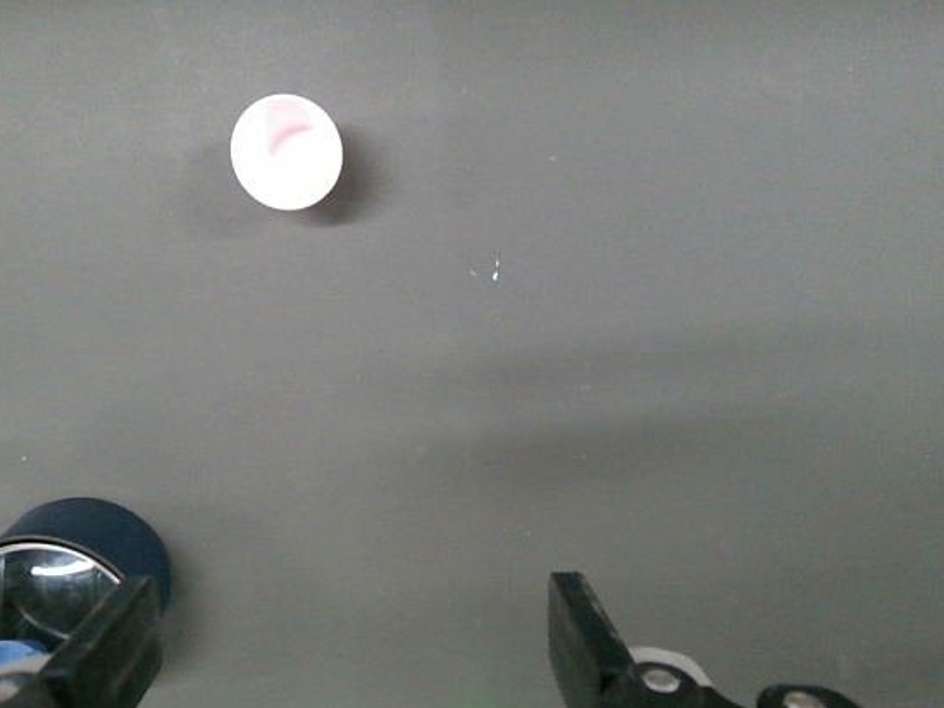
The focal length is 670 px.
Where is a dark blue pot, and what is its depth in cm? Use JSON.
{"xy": [123, 531], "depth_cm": 58.2}
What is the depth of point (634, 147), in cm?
53.7
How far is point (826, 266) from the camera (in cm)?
56.1
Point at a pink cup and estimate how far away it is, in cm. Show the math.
Position in the image: (286, 152)
Endpoints: (245, 111), (328, 193)
Size in the image = √((328 − 245)² + (193 − 111)²) = 117 px
Actual size ≈ 8.0 cm
Depth = focal length × actual size / size in the image = 670 × 8.0 / 117 = 45.8 cm
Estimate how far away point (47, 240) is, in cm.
55.0
